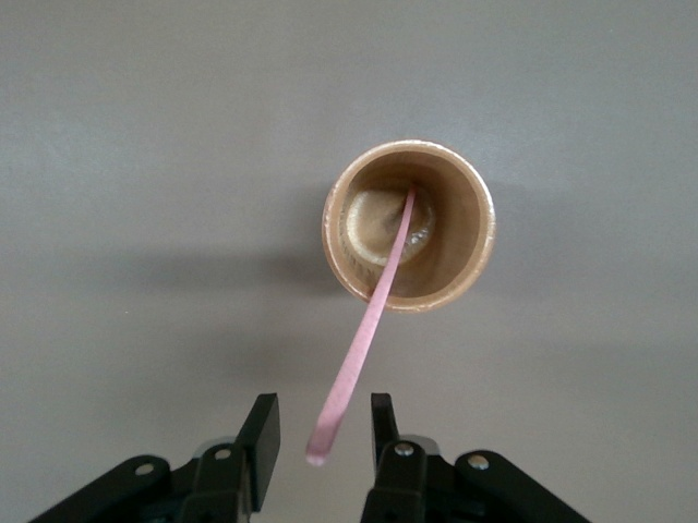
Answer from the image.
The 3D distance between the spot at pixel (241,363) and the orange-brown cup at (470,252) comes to 219 millimeters.
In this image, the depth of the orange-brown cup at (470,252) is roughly 197 millimeters.
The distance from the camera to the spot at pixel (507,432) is 338 millimeters.
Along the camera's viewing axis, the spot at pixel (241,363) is 338 millimeters out.
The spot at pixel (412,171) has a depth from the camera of 242 millimeters.
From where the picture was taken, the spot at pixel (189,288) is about 332 millimeters away.
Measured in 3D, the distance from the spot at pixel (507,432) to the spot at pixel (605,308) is 124 millimeters.
